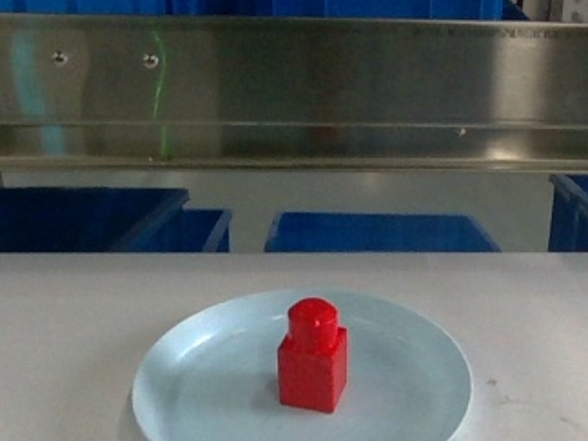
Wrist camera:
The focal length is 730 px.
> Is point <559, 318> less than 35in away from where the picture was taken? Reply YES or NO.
YES
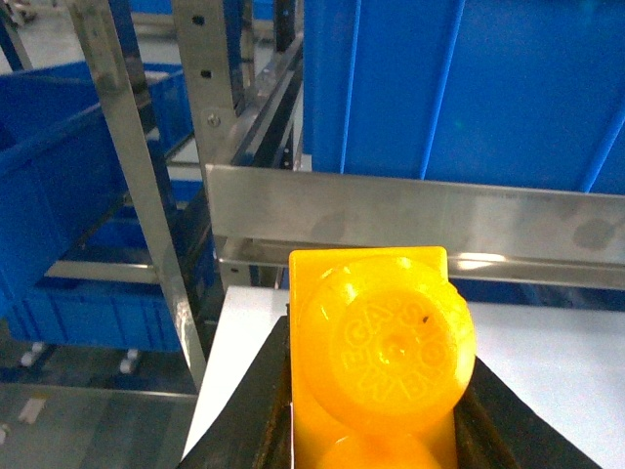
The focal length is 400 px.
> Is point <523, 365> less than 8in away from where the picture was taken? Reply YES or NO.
NO
